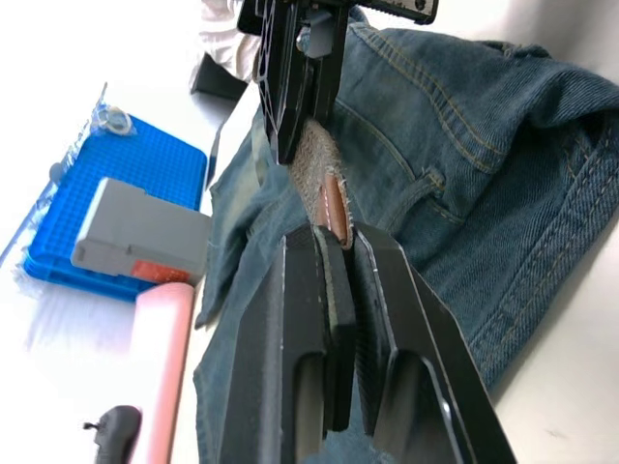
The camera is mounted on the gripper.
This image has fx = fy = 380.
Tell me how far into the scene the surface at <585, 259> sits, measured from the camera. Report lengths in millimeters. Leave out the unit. 125
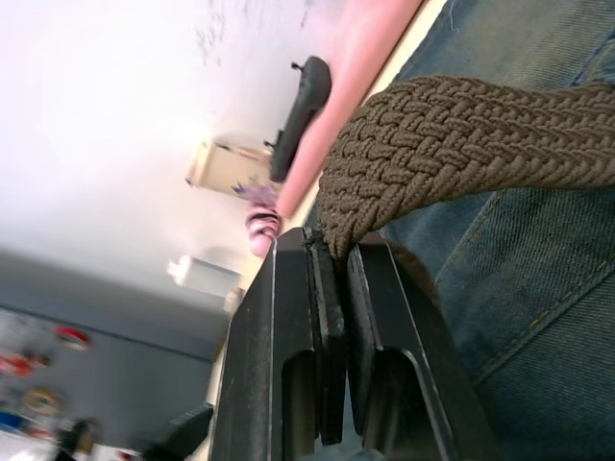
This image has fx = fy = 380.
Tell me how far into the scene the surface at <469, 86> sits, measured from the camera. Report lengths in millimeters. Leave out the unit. 78
